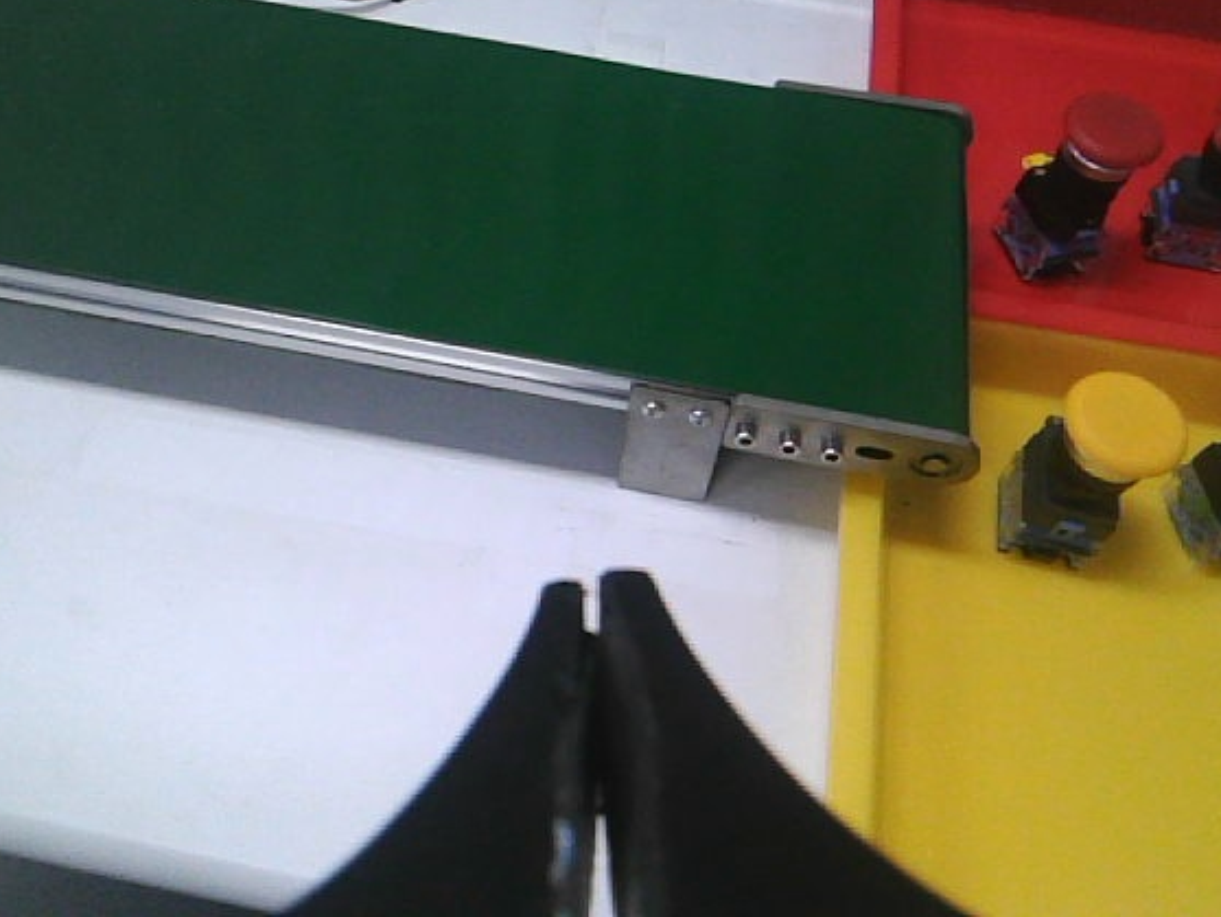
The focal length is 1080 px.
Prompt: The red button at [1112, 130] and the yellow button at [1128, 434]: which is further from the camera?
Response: The red button.

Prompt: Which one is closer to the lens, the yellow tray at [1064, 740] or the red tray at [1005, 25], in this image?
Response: The yellow tray.

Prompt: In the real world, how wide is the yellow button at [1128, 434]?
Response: About 3.6 cm.

